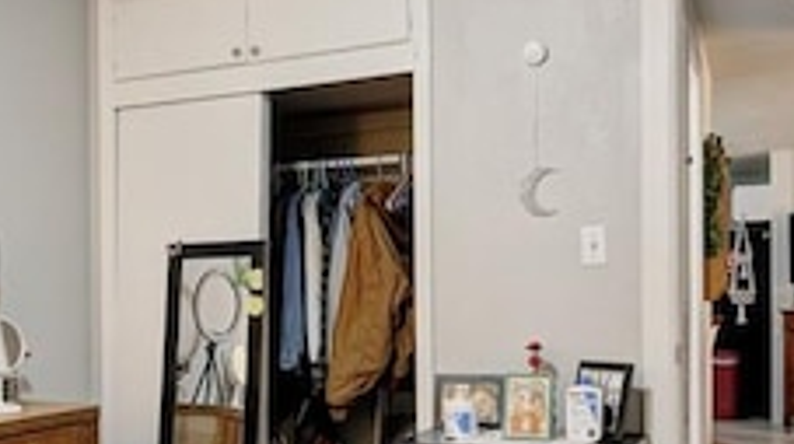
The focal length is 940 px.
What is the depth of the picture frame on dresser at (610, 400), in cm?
262.1
